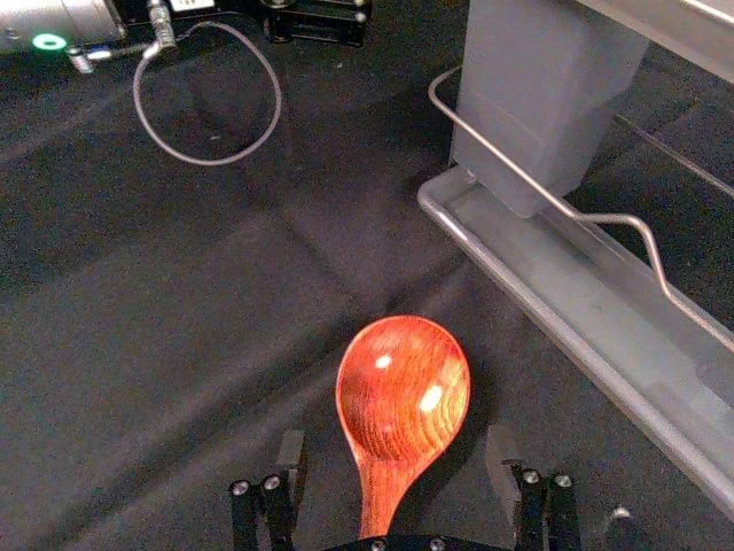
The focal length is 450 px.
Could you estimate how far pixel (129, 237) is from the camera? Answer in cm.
around 28.7cm
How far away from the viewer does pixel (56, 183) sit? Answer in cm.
around 31.4cm
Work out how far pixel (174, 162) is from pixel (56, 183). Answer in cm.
around 8.3cm
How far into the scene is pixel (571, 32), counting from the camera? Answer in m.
around 0.151m
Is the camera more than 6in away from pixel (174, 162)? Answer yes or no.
yes
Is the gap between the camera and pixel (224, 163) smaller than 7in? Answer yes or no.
no
